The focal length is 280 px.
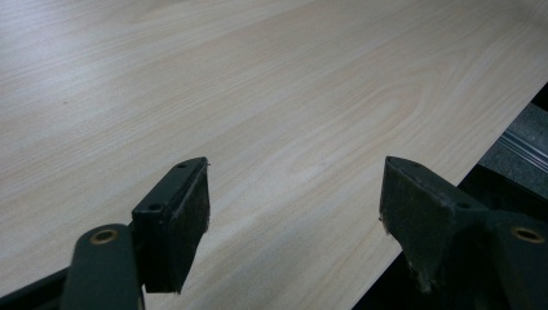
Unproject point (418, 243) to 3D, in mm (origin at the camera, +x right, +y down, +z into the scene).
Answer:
(40, 24, 77)

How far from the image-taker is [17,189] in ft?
0.435

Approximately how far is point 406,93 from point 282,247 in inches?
5.80

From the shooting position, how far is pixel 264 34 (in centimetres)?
22.6

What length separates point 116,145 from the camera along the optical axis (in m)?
0.152

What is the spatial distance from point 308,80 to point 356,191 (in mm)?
89

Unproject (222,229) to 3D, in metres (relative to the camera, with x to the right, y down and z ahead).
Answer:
(-0.024, 0.035, 0.133)

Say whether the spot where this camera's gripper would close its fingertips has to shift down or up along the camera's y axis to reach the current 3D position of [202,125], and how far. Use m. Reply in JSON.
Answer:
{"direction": "up", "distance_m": 0.025}

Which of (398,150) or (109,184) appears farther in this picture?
(398,150)

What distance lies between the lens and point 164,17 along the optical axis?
8.88 inches

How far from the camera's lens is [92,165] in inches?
5.66

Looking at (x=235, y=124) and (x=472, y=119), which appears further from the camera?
(x=472, y=119)

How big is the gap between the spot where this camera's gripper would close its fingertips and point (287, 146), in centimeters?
5.2

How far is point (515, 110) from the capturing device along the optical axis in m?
0.207

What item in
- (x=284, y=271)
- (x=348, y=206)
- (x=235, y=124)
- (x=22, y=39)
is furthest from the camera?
(x=22, y=39)

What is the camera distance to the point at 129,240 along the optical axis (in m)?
0.062

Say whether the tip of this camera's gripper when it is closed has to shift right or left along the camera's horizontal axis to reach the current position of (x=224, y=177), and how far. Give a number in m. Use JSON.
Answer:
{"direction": "left", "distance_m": 0.036}

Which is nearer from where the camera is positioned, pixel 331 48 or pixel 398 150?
pixel 398 150

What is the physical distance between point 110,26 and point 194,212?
0.200 metres

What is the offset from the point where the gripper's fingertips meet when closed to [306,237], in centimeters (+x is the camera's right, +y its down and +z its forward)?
(0.6, 3.2, 2.2)

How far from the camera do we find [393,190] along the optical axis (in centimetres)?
9.0

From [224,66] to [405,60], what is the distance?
0.146 metres

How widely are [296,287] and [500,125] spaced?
184 millimetres

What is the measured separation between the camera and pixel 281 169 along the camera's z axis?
0.155 m

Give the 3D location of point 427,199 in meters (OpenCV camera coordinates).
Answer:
(0.040, 0.012, 0.074)

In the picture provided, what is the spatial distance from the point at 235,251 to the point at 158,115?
9.4cm

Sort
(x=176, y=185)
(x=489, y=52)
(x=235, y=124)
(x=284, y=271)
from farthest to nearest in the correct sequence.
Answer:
(x=489, y=52), (x=235, y=124), (x=284, y=271), (x=176, y=185)
